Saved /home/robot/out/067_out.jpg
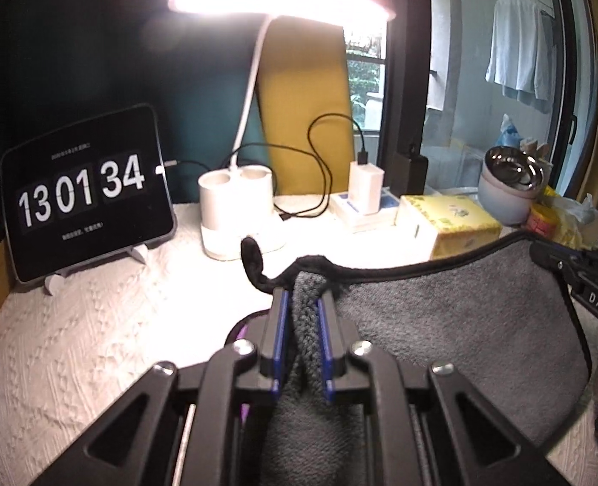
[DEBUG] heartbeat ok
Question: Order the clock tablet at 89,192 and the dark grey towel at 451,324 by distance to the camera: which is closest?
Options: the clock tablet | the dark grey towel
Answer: the dark grey towel

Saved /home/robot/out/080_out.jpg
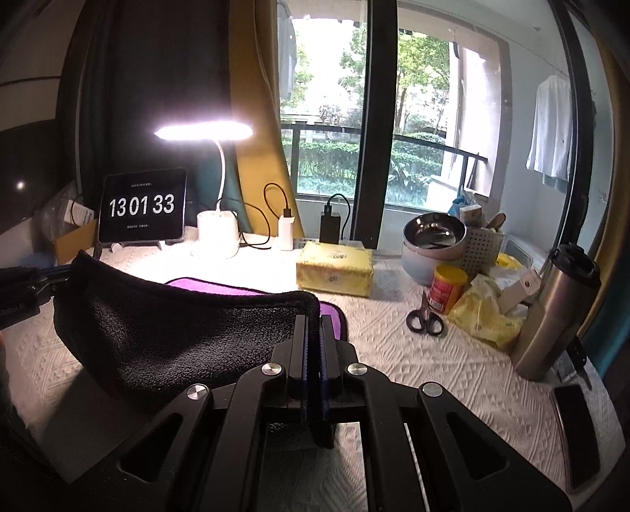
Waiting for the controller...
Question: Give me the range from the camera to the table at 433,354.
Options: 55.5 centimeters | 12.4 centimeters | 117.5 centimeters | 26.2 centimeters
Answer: 26.2 centimeters

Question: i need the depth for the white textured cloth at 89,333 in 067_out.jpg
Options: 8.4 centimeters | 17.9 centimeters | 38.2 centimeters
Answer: 17.9 centimeters

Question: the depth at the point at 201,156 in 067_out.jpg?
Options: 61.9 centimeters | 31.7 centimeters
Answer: 31.7 centimeters

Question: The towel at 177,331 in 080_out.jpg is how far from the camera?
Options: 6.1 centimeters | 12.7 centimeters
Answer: 12.7 centimeters

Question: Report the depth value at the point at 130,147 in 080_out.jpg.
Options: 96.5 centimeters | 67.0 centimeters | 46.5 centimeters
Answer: 46.5 centimeters

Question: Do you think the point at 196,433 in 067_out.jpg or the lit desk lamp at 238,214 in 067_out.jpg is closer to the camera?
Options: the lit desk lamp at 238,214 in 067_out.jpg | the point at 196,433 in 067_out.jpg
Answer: the point at 196,433 in 067_out.jpg

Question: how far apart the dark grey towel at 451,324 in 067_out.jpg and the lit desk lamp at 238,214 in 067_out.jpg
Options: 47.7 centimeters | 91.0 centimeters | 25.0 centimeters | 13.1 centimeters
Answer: 25.0 centimeters

